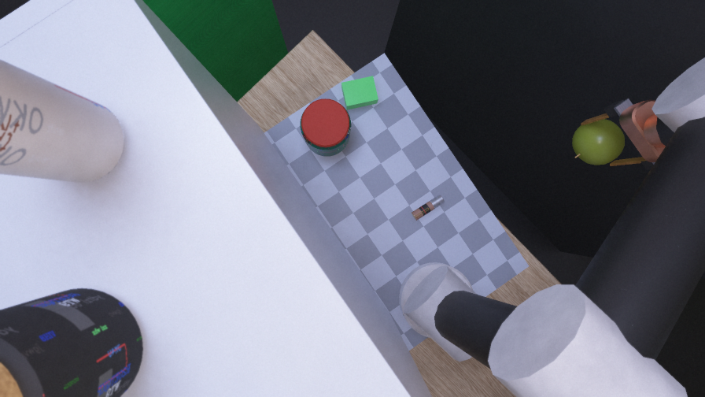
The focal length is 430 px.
Measured from the camera, the surface at (426, 241) sits behind the jar seen at (326, 127) by 4.5 inches.
Between the battery seen at (428, 207) and the block seen at (359, 92), the distance is 10.0 inches.
Checking the surface at (40, 326) against the battery seen at (428, 207), the one with less depth is the surface at (40, 326).
The range from the camera to the block seen at (359, 92) is 31.7 inches.
In the real scene, the jar seen at (326, 127) and the surface at (426, 241) are separated by 11.8 inches, point to point.
The surface at (389, 98) is at a depth of 33.0 inches.
Of the surface at (614, 135) and the surface at (341, 92), the camera is farther from the surface at (341, 92).
